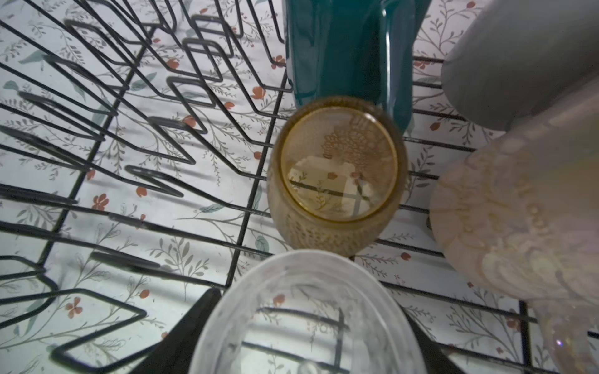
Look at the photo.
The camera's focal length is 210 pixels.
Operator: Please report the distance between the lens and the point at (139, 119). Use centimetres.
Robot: Depth: 21.3 cm.
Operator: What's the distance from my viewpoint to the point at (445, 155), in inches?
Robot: The point at (445, 155) sits about 7.3 in away.
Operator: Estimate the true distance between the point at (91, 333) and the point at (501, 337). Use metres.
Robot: I get 0.303 m.
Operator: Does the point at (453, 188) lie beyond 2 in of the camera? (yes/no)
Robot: Yes
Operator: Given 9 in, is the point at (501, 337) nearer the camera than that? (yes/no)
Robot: Yes
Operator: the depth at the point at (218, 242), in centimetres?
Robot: Roughly 17.5 cm.
